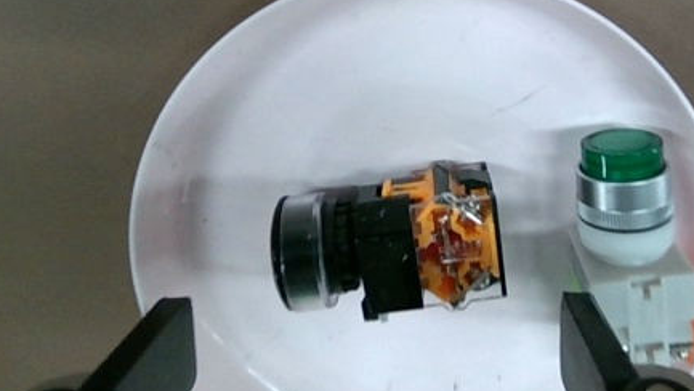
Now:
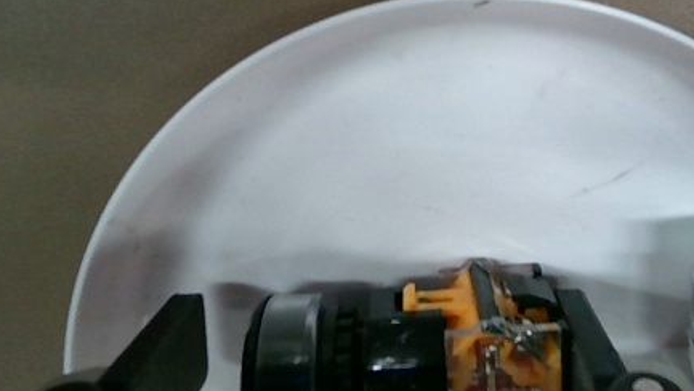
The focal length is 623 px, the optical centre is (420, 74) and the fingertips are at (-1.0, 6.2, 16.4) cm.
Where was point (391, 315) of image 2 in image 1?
[373, 200]
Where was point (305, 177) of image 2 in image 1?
[294, 109]
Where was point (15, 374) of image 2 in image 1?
[91, 263]
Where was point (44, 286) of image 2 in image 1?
[107, 200]
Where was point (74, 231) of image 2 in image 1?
[126, 158]
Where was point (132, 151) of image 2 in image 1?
[164, 96]
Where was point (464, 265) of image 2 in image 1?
[429, 166]
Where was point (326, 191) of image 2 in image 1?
[311, 118]
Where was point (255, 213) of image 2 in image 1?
[261, 137]
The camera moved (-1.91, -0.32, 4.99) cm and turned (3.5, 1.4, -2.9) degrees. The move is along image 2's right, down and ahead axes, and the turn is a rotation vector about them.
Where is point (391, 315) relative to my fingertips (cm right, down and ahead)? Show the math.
Same point in image 1: (373, 200)
Lens distortion: small
With the camera's turn undone = (373, 200) rotated by (-3.5, -1.4, 2.9) degrees = (349, 237)
Shift in y = 237 - 315 = -78 px
Pixels from centre = 237 - 74 = 163 px
Depth = (focal length · move down - pixels from centre · move ahead) / shift = (623 · (-0.32) - 163 · 4.99) / (-78) = (-199.36 - 813.37) / (-78) = -1012.73 / (-78) = 13.0 cm
Right of the camera = (x - centre x) · depth / focal length = (391 - 420) · 13.0 / 623 = -0.6 cm
Down from the camera = (y - centre y) · depth / focal length = (315 - 74) · 13.0 / 623 = 5.0 cm
From the fingertips = (right, down, depth) - fingertips = (-0.6, 5.0, 13.0) - (-1.0, 6.2, 16.4) = (0.4, -1.2, -3.4) cm
Between the fingers? maybe
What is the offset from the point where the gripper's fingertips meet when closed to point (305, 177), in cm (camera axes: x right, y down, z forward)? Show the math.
Same point in image 1: (294, 109)
Lens distortion: small
With the camera's turn undone = (294, 109) rotated by (-3.5, -1.4, 2.9) degrees = (275, 141)
Shift in y = 141 - 177 = -36 px
Pixels from centre = 141 - 74 = 67 px
Depth = (focal length · move down - pixels from centre · move ahead) / shift = (623 · (-0.32) - 67 · 4.99) / (-36) = (-199.36 - 334.33) / (-36) = -533.69 / (-36) = 14.8 cm
Right of the camera = (x - centre x) · depth / focal length = (305 - 420) · 14.8 / 623 = -2.7 cm
Down from the camera = (y - centre y) · depth / focal length = (177 - 74) · 14.8 / 623 = 2.4 cm
From the fingertips = (right, down, depth) - fingertips = (-2.7, 2.4, 14.8) - (-1.0, 6.2, 16.4) = (-1.7, -3.8, -1.6) cm
Between the fingers? no
